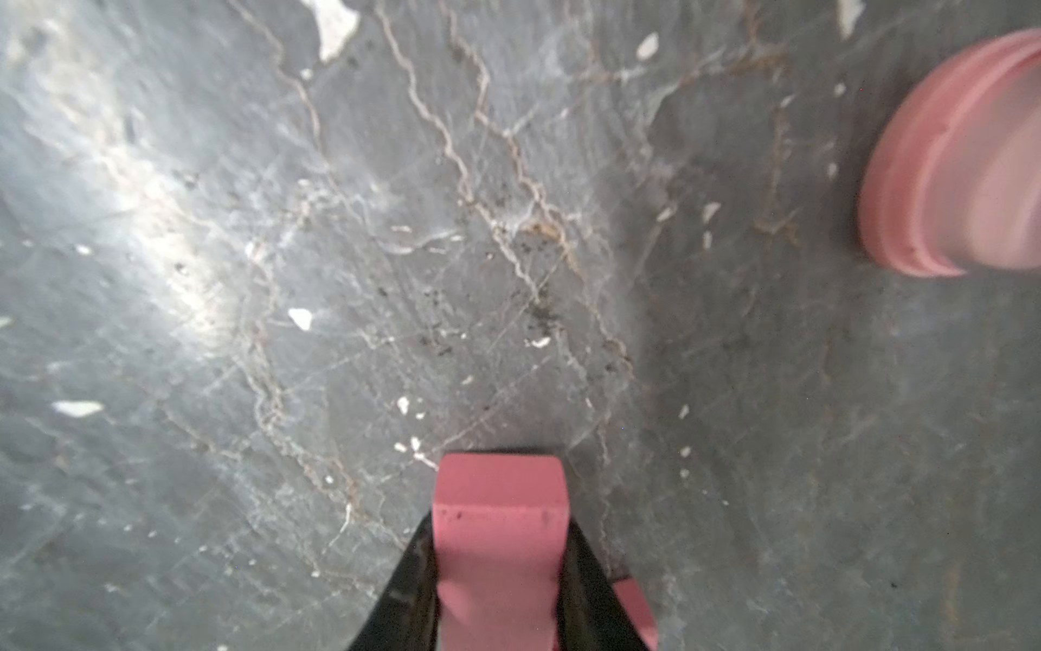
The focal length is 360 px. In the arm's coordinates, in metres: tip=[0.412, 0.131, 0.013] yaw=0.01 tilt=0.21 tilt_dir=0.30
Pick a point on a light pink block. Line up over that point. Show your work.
Light pink block: at (497, 535)
Where the gripper would land: (503, 534)
Offset right in the picture: about -0.004 m
Offset up in the picture: about 0.016 m
Picture right, in the arm's axes = (cos(yaw), sin(yaw)) = (cos(0.01), sin(0.01)) = (1.000, 0.010)
Picture up, in the arm's axes = (-sin(yaw), cos(yaw)) = (-0.010, 1.000)
Move = offset right * picture right + offset up * picture up = -0.004 * (1.000, 0.010) + 0.016 * (-0.010, 1.000) = (-0.004, 0.016) m
New position = tip + move = (0.412, 0.131) + (-0.004, 0.016) = (0.408, 0.147) m
Length of the move = sqrt((-0.004)^2 + 0.016^2) = 0.016 m
Lined up before moving (within 0.02 m)? 0.016 < 0.02, so yes
